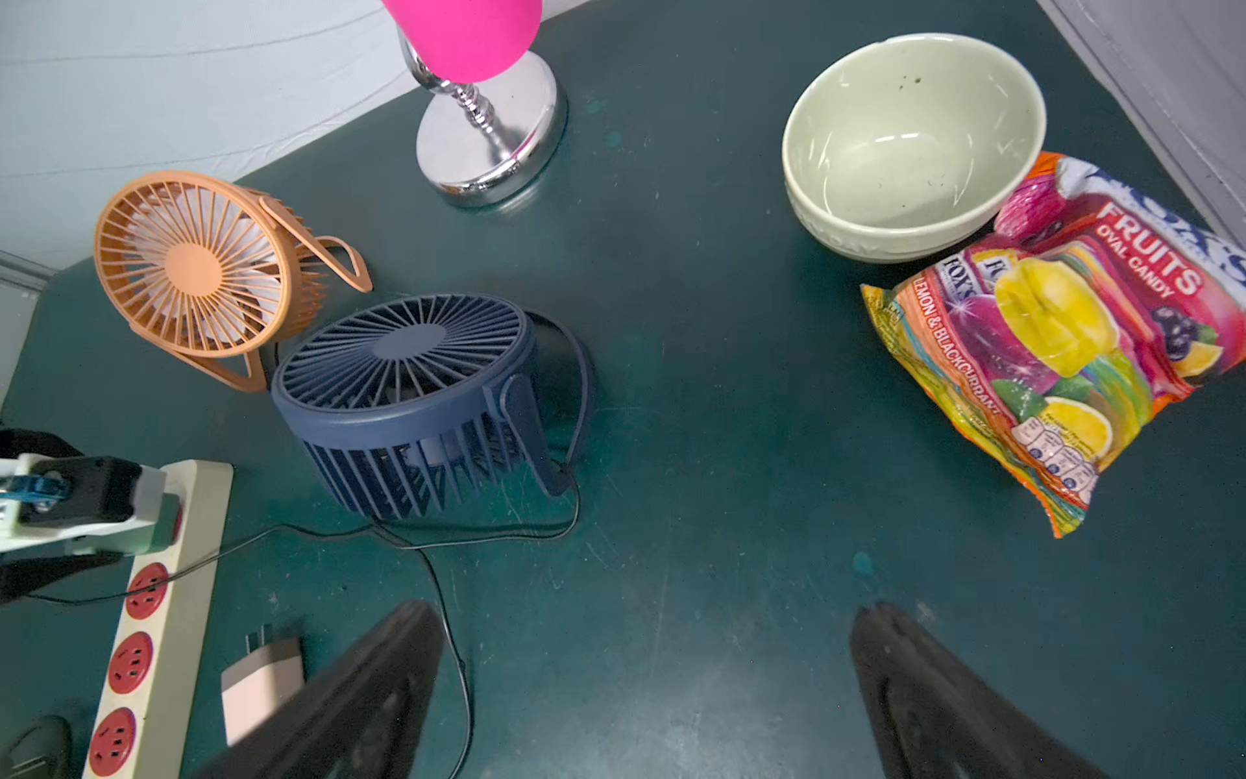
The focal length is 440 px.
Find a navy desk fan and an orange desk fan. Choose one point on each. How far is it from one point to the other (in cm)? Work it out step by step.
Navy desk fan: pixel (404, 396), depth ≈ 20.7 cm
Orange desk fan: pixel (209, 261), depth ≈ 33.1 cm
Gap in the image plane ≈ 23.4 cm
Depth gap = 33.1 - 20.7 = 12.4 cm
Straight-line distance = √(gap in the image plane² + depth gap²) = √(23.4² + 12.4²) = 26.5 cm
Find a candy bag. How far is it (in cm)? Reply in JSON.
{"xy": [1079, 320], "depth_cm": 17.8}
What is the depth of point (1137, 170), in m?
0.246
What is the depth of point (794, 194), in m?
0.234
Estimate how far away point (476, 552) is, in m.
0.297
